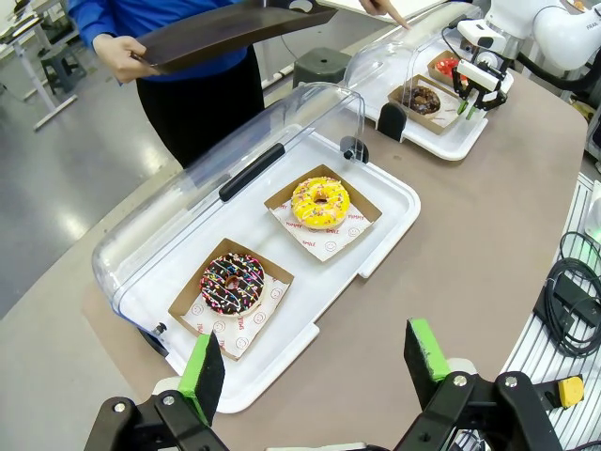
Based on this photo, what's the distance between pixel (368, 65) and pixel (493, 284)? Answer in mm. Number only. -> 446
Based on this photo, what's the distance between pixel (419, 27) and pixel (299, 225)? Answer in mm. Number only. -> 451
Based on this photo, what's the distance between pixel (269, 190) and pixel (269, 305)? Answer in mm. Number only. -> 213
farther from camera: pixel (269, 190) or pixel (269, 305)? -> pixel (269, 190)
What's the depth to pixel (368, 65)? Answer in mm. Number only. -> 578
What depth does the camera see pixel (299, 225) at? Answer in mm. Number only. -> 545
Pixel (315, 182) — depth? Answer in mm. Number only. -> 552
